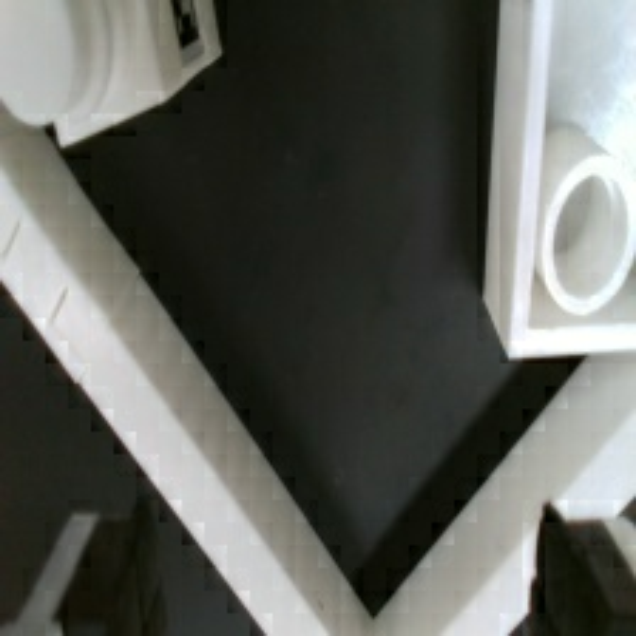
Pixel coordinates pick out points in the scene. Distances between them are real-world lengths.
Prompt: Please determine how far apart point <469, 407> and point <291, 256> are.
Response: roughly 0.090 m

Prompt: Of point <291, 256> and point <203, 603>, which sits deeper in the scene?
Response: Point <203, 603>, I'd say.

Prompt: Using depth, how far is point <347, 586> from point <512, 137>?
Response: Close to 0.138 m.

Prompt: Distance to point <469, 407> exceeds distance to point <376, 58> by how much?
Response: Estimated 0.033 m.

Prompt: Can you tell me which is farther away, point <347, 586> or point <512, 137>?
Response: Farther: point <347, 586>

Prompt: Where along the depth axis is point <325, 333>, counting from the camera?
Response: About 0.197 m.

